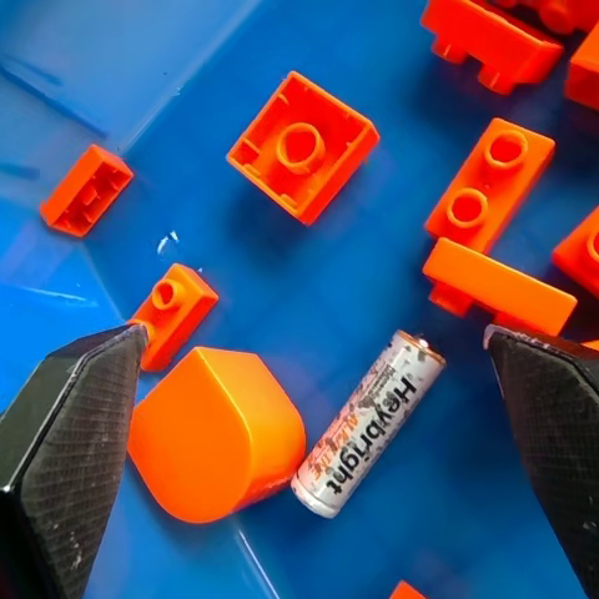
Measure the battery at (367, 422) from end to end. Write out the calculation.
True size ≈ 5.2 cm
Edges: (307, 507), (425, 342)
Size in the image = sqrt((425 - 307)^2 + (507 - 342)^2) = 203 px
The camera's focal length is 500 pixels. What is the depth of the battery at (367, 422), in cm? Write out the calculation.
Distance = focal length * true size / size in the image = 500 * 5.2 / 203 = 12.8 cm
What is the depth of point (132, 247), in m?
0.186
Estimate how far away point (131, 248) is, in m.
0.186
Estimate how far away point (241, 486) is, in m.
0.114
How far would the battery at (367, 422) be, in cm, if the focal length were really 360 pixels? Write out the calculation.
Distance = focal length * true size / size in the image = 360 * 5.2 / 203 = 9.2 cm
